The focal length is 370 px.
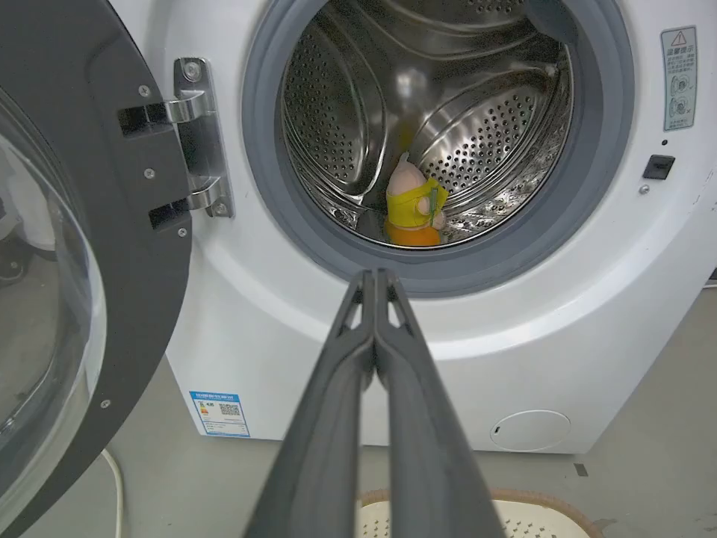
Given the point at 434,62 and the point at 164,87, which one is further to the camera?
the point at 434,62

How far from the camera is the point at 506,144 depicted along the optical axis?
2.202 feet

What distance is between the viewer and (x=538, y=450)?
0.55m

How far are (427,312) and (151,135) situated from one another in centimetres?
31.9

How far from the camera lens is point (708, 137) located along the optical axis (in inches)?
11.04

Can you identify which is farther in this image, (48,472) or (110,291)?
(110,291)

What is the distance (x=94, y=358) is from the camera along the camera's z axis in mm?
237

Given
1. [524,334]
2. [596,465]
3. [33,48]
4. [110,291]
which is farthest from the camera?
[596,465]

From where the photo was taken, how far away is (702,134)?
0.28 meters

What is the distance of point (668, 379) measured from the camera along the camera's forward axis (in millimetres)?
689

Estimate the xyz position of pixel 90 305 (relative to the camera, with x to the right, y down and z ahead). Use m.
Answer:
(-0.178, 0.025, 0.250)

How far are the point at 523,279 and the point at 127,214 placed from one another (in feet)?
1.23

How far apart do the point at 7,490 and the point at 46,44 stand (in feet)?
0.81

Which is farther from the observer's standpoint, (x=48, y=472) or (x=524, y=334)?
(x=524, y=334)

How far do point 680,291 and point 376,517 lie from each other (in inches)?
16.36

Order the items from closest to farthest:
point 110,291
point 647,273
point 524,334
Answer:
point 110,291, point 647,273, point 524,334

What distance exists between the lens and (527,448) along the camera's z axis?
550 mm

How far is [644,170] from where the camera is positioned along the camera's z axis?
310mm

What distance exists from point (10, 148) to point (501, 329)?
1.494ft

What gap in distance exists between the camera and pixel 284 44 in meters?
0.28

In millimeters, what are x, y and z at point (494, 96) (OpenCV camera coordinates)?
(247, -313, 636)

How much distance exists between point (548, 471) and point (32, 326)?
672 mm

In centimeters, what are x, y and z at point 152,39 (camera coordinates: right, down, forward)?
(-15.9, -17.8, 28.1)
